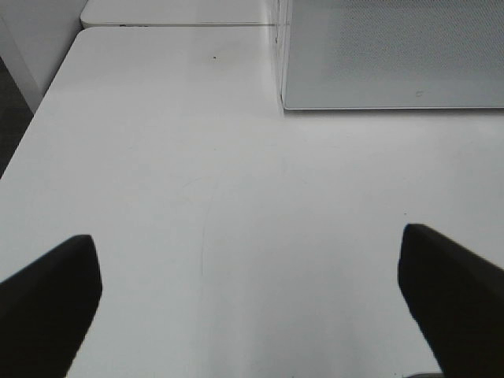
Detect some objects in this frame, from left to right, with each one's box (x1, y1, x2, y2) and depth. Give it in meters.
1. gray metal panel: [0, 0, 87, 112], 0.564 m
2. gray metal panel: [282, 0, 504, 109], 0.463 m

